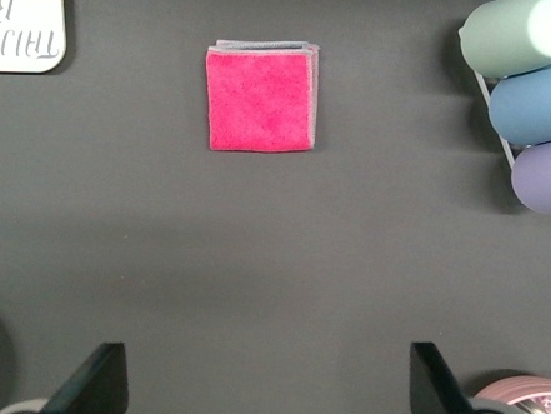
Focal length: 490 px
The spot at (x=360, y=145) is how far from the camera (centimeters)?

56.8 cm

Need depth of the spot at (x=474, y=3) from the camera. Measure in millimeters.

527 mm

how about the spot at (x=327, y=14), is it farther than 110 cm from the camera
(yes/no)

no

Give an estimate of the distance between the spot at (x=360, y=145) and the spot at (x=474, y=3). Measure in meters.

0.204 m

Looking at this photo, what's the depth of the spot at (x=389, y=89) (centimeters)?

55.3 cm

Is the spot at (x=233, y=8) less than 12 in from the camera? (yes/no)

no

